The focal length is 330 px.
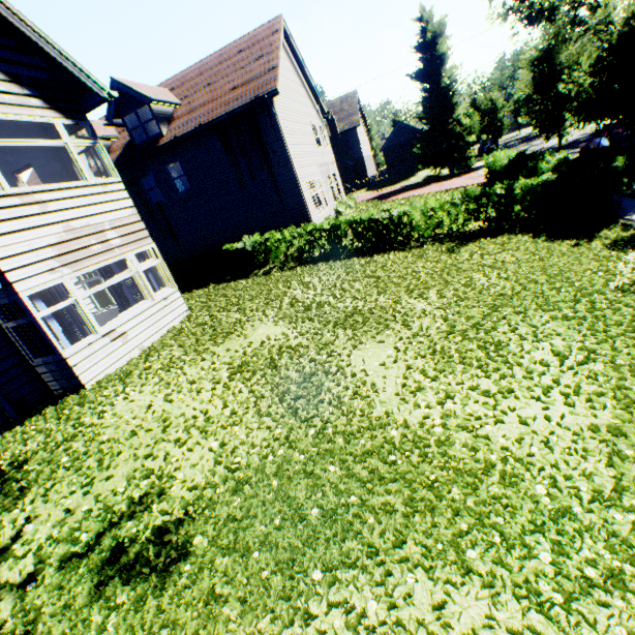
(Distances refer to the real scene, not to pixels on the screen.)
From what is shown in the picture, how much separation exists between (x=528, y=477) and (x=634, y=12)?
51.4ft

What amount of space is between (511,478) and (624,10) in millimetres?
15336

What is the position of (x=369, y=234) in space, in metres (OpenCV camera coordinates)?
(2.14, -3.40, 13.45)

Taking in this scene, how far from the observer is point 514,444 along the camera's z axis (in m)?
4.00

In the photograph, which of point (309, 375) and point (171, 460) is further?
point (309, 375)

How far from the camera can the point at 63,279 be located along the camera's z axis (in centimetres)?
775

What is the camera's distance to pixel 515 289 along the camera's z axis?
300 inches

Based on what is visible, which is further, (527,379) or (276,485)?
(527,379)

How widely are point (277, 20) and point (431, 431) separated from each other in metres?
22.9

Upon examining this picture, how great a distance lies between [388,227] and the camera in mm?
13300

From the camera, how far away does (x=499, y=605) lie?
2.64 meters

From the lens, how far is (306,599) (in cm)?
295

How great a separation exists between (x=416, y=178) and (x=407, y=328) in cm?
3492

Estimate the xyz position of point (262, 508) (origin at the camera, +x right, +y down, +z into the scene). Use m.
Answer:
(-0.64, 2.23, 3.89)

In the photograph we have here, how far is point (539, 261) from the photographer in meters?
8.78

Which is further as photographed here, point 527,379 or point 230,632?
point 527,379

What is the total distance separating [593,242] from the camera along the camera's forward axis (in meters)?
9.04

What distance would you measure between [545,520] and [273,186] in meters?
17.5

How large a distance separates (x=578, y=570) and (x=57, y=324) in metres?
9.61

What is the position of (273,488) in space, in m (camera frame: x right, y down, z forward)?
(-0.54, 2.12, 4.12)

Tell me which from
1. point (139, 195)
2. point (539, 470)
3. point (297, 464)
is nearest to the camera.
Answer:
point (539, 470)

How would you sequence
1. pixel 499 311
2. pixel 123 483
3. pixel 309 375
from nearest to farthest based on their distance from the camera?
pixel 123 483, pixel 309 375, pixel 499 311

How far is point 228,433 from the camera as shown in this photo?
17.3ft
